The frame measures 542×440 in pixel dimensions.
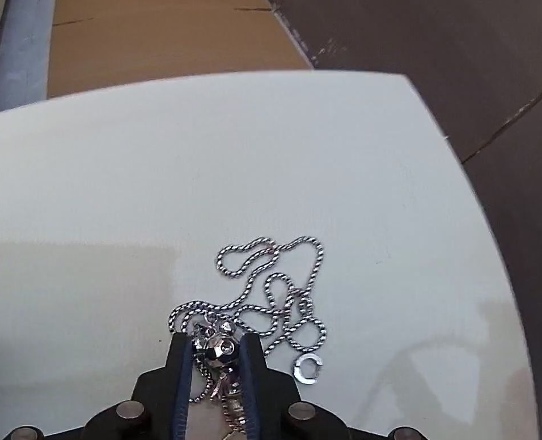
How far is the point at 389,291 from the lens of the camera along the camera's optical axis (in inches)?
6.49

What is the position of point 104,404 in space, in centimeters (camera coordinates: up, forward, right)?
(-6.9, 10.7, -6.1)

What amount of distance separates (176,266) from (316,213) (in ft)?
0.236

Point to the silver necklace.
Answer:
(270, 302)

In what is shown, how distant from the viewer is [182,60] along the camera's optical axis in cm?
80.3

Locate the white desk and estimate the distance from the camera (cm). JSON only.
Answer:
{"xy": [75, 211], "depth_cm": 13.3}

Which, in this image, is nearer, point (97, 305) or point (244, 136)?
point (97, 305)

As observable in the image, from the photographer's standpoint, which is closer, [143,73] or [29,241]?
[29,241]

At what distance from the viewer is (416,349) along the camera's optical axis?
157 mm

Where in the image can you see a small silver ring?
(305,367)

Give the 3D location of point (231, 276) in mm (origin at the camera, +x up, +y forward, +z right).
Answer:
(-23, 144, -17)

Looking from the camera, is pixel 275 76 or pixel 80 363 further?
pixel 275 76

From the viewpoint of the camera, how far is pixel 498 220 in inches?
20.60

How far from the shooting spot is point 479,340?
0.561 feet

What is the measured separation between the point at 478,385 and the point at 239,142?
190 mm

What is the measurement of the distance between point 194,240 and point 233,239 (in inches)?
0.68

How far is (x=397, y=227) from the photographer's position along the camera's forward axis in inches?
7.16

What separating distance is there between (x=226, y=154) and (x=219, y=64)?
29.99 inches

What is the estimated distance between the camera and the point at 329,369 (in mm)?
141

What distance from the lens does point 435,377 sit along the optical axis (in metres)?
0.154
